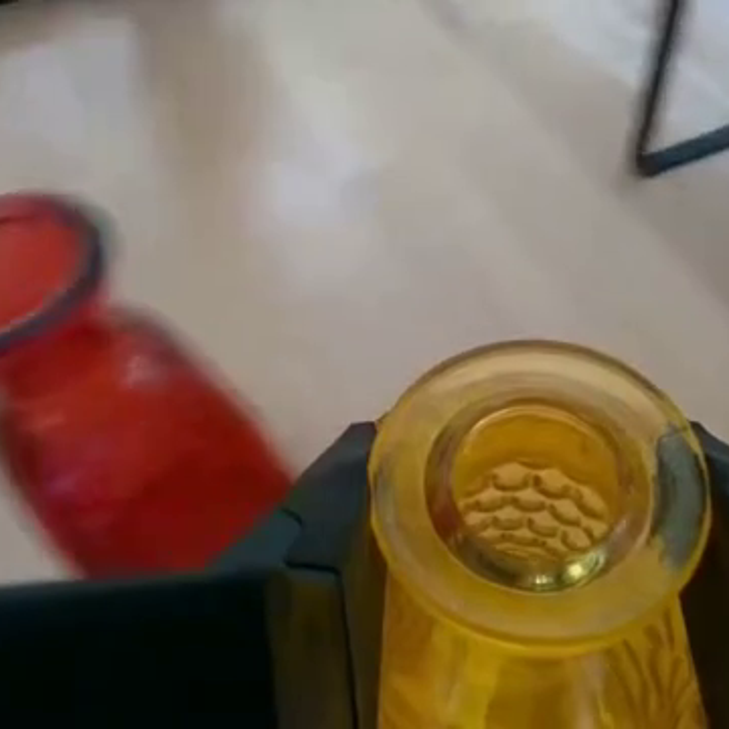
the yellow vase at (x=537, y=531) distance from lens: 0.09 meters
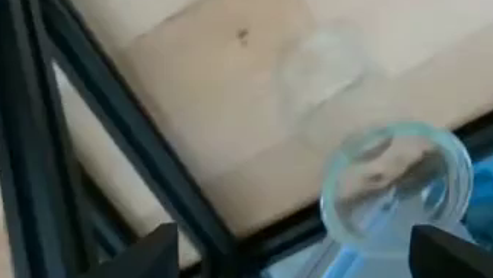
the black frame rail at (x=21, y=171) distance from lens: 0.15 meters
